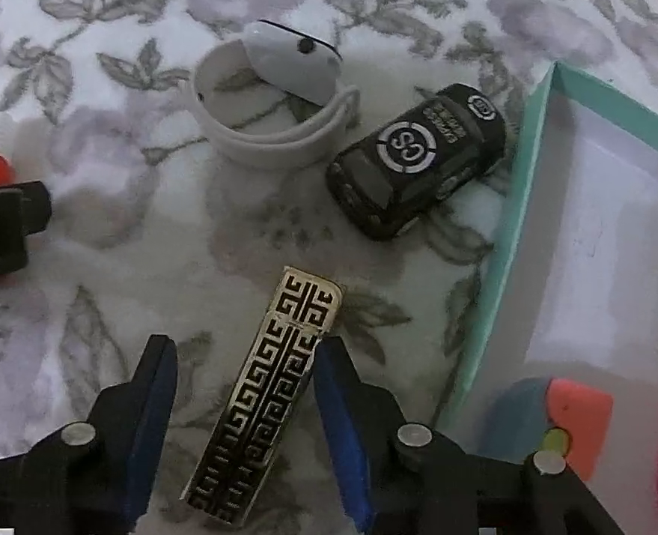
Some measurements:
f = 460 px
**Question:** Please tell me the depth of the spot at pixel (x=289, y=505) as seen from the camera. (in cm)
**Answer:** 13.5 centimetres

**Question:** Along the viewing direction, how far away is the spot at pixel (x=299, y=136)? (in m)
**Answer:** 0.148 metres

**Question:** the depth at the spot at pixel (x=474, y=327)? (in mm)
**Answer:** 140 millimetres

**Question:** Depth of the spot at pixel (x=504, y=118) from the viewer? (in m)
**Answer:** 0.175 metres

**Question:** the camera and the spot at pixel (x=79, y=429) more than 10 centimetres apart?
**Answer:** no

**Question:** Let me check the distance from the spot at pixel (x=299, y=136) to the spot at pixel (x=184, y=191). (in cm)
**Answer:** 4.7 centimetres

